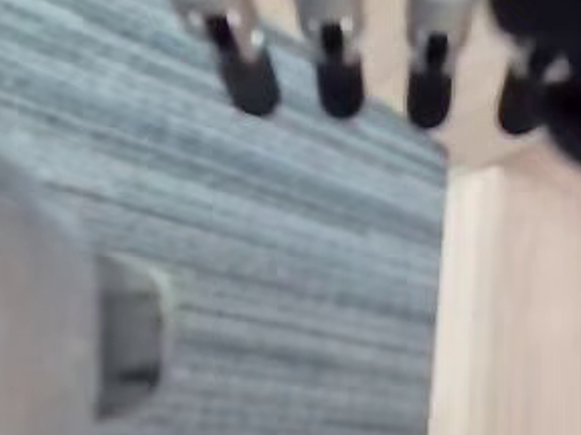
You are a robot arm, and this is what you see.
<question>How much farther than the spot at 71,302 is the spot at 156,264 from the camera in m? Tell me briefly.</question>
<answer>The spot at 156,264 is 0.356 meters farther back.</answer>
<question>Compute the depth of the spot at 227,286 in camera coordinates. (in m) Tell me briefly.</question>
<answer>It's 0.482 meters away.</answer>
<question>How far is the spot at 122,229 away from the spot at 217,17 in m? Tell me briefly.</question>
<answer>0.333 meters or so.</answer>
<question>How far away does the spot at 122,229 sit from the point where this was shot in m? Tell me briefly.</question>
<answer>Roughly 0.460 meters from the viewpoint.</answer>
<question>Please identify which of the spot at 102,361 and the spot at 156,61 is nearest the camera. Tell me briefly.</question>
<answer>The nearer one is the spot at 102,361.</answer>
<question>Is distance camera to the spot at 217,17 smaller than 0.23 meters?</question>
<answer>Yes.</answer>
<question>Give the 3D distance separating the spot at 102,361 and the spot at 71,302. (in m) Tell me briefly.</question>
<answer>Looks like 0.018 meters.</answer>
